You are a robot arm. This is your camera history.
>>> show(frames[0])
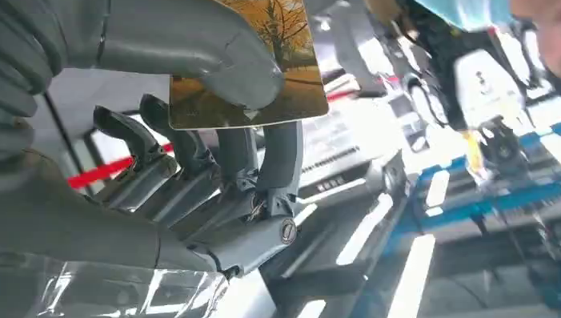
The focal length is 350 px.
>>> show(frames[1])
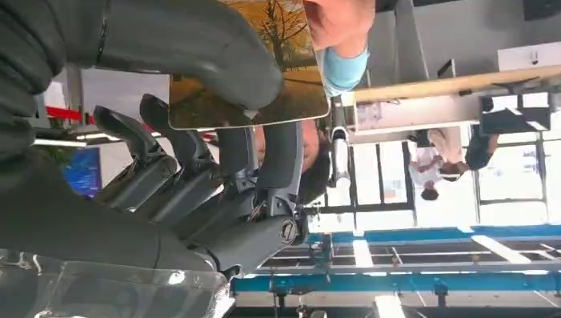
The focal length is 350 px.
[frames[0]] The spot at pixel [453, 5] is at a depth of 0.8 m.
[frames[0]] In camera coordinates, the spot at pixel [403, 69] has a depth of 2.0 m.
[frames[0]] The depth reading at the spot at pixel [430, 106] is 2.0 m.
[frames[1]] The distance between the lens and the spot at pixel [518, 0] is 2.8 m.
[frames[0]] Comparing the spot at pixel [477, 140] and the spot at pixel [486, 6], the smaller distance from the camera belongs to the spot at pixel [486, 6].
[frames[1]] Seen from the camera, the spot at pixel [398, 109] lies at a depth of 3.0 m.
